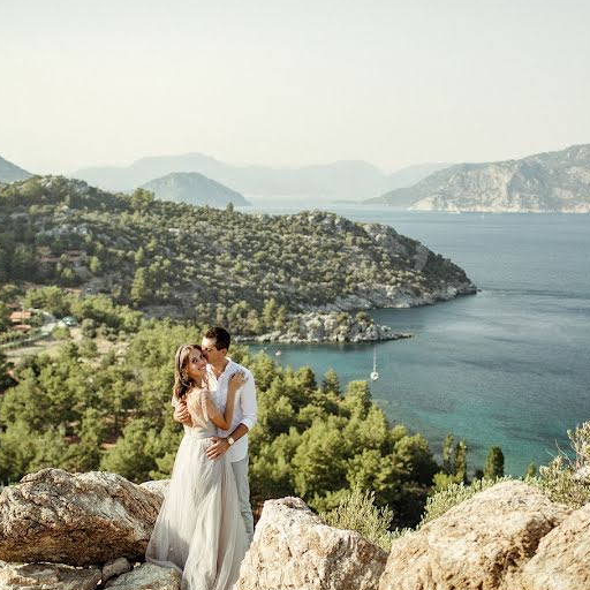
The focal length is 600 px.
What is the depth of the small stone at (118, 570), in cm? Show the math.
Endpoints: (101, 579), (132, 565)
Actual size ≈ 38.0 cm
Size in pixels = sqrt((132 - 101)^2 + (579 - 565)^2) = 34 px
Distance = focal length * actual size / size in pixels = 600 * 38.0 / 34 = 670.6 cm
